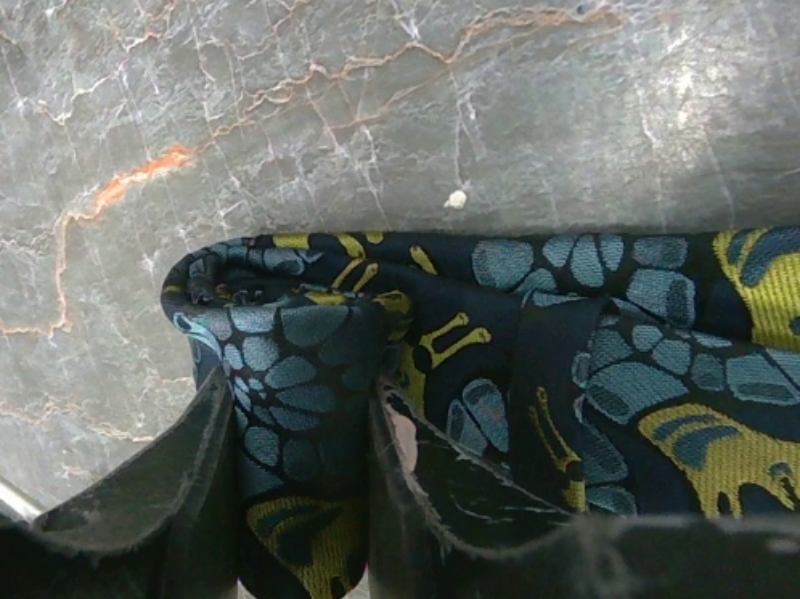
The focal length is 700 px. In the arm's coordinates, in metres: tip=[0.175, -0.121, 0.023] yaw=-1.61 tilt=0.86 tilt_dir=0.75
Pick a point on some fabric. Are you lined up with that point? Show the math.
Fabric: pixel (726, 373)
Where the gripper would land if it went straight down: (357, 355)
Error right in the image ~ 0.076 m
Error up in the image ~ 0.022 m (as if seen from straight overhead; perspective puts the point's pixel below the landing spot)
Image right, in the arm's axes = (cos(yaw), sin(yaw)) = (cos(-1.61), sin(-1.61)) = (-0.039, -0.999)
Image up, in the arm's axes = (-sin(yaw), cos(yaw)) = (0.999, -0.039)
Move = error right * image right + error up * image up = 0.076 * (-0.039, -0.999) + 0.022 * (0.999, -0.039) = (0.019, -0.077) m
New position = tip + move = (0.175, -0.121) + (0.019, -0.077) = (0.194, -0.198) m
Distance to move = sqrt(0.019**2 + (-0.077)**2) = 0.079 m
Lined up (within 0.02 m)? 0.079 >= 0.02, so no
